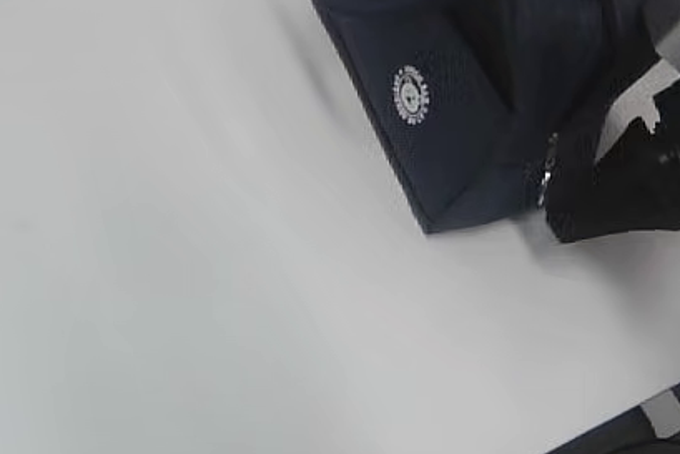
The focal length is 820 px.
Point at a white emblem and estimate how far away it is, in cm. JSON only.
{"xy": [411, 90], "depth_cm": 49.9}
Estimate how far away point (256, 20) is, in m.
0.596
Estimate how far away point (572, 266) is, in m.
0.555
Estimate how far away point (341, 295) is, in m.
0.527
